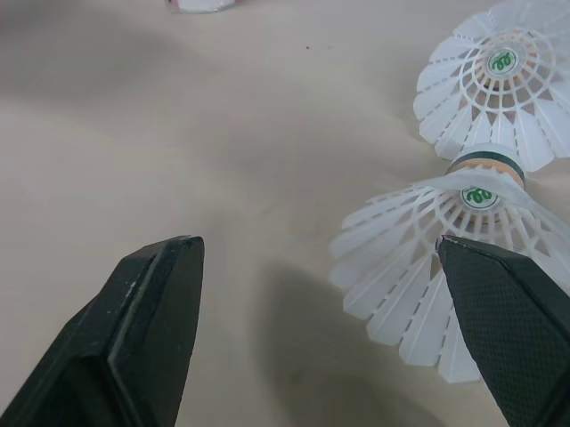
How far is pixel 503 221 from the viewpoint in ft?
0.393

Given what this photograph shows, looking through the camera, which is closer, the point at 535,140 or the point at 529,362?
the point at 529,362

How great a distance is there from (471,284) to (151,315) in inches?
2.84

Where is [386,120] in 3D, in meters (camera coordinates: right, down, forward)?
(0.047, -0.045, 0.164)

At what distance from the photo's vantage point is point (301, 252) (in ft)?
0.403

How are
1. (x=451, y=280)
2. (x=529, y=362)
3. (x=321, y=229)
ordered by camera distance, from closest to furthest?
(x=529, y=362), (x=451, y=280), (x=321, y=229)

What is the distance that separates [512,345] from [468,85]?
0.123 metres

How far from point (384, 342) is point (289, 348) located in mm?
29

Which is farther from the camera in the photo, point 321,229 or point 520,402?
point 321,229

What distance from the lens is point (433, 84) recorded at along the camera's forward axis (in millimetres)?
159

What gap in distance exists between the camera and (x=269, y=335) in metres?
0.105

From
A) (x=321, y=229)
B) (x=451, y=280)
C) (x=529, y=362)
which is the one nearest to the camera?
(x=529, y=362)

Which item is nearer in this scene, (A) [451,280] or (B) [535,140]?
(A) [451,280]

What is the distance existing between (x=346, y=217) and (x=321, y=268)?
23 mm

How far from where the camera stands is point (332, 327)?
107 millimetres

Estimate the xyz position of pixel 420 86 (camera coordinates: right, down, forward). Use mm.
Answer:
(63, -60, 161)

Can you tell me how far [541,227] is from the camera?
4.80 inches

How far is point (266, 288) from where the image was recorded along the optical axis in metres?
0.114

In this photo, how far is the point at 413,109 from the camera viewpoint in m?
0.169

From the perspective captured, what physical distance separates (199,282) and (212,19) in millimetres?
218

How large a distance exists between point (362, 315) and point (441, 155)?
0.279ft

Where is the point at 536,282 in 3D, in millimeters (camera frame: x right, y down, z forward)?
(49, 13, 67)

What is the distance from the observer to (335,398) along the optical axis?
9.5cm
